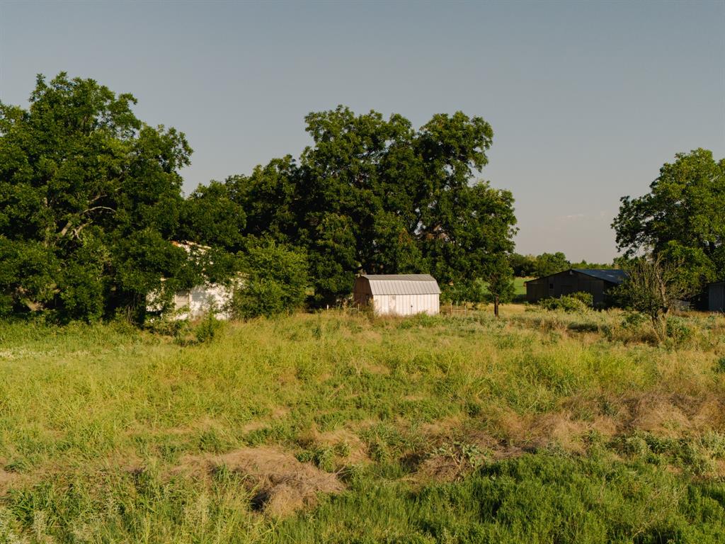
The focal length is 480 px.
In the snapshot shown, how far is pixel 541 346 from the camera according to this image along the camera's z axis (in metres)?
14.9

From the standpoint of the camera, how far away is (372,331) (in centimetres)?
2003

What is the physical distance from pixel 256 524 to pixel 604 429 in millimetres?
5900

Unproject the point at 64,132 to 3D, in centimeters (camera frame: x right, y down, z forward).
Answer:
(-1205, -565, 1928)

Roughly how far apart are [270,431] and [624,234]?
36252mm

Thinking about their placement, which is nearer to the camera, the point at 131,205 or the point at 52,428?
the point at 52,428

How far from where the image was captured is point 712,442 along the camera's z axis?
6.99 m

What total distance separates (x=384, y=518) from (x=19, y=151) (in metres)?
19.5

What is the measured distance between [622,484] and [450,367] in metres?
6.09

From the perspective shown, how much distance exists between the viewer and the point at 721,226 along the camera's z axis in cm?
3131

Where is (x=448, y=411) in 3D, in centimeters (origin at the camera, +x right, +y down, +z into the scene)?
(164, 267, 912)

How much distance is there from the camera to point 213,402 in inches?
384

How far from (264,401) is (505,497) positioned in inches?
228

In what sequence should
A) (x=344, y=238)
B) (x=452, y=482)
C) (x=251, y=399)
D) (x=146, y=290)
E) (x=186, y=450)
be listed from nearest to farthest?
(x=452, y=482) < (x=186, y=450) < (x=251, y=399) < (x=146, y=290) < (x=344, y=238)

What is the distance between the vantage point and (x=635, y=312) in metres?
20.2

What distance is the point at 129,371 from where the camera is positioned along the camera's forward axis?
11719 mm

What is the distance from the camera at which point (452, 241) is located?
1329 inches

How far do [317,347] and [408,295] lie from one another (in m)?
16.0

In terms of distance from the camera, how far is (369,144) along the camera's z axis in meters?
33.2

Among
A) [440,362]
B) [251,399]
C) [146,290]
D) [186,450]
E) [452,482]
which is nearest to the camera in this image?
[452,482]

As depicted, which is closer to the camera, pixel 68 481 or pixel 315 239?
pixel 68 481

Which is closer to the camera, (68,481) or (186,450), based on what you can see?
(68,481)

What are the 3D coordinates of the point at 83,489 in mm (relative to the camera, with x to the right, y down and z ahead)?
(-3380, 2641, 5793)
